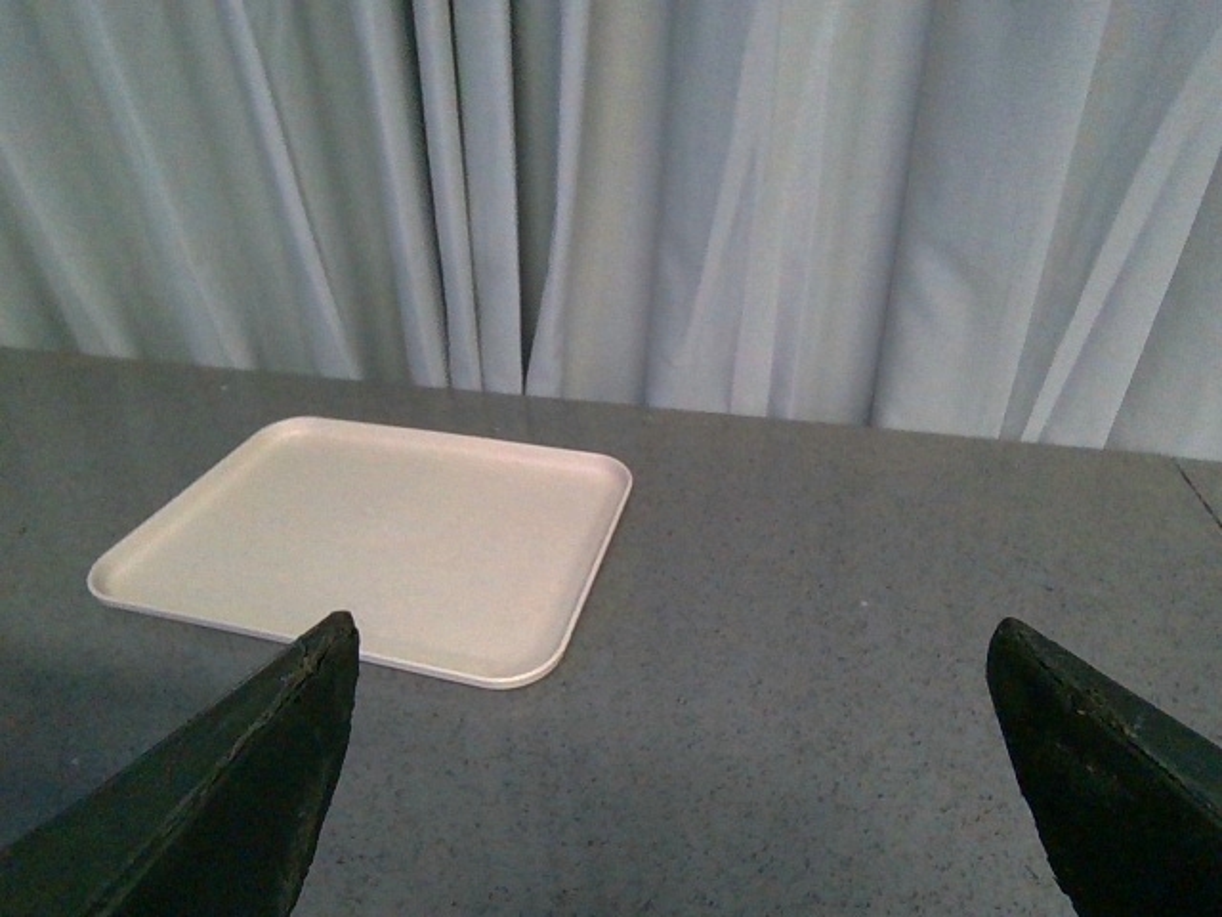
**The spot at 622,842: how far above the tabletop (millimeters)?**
0 millimetres

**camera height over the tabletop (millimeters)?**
310 millimetres

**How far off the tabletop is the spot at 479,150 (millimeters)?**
213 millimetres

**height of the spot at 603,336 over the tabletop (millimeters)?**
62 millimetres

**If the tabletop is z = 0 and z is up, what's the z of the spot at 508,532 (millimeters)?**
0 millimetres

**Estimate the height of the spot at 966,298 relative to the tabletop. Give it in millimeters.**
126 millimetres

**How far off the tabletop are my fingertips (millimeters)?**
238 millimetres

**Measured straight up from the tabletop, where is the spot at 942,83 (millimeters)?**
261 millimetres

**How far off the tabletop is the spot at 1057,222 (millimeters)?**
182 millimetres

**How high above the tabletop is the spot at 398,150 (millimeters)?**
212 millimetres

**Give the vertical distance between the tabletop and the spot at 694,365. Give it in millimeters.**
52 millimetres

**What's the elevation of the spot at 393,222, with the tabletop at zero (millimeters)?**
156 millimetres

